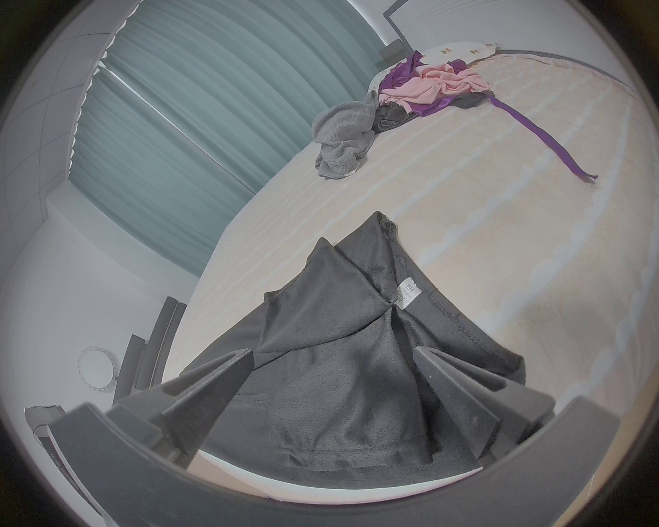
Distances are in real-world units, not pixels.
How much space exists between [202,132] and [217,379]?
1.845 metres

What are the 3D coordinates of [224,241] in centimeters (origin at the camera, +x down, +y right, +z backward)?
(-14.3, -64.9, -100.4)

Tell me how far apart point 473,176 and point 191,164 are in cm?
197.7

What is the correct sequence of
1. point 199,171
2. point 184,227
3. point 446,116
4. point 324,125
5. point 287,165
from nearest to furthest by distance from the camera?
point 446,116 → point 324,125 → point 287,165 → point 199,171 → point 184,227

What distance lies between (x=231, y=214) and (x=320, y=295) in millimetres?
1869

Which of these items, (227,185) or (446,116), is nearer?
(446,116)

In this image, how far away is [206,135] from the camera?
1099 mm

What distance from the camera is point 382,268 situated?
6.39 inches

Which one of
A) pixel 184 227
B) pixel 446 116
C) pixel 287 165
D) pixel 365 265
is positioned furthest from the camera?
pixel 184 227

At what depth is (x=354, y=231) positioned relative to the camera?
216 mm

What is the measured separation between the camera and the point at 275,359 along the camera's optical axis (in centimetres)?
18.8

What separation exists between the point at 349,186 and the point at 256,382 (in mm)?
338

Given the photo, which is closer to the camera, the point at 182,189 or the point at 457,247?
the point at 457,247

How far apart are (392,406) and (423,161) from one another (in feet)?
0.936

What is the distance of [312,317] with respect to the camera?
0.181 meters

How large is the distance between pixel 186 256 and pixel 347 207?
2.595m

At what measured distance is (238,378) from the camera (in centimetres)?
7.1

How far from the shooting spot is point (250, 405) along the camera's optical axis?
168mm

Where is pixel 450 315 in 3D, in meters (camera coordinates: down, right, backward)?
(0.036, 0.086, -0.110)

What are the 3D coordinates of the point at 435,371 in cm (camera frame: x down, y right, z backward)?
(4.9, 4.8, -6.6)

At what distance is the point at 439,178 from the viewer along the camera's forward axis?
18.1cm

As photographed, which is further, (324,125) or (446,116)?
(324,125)

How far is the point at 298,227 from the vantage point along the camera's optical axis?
35.4 centimetres
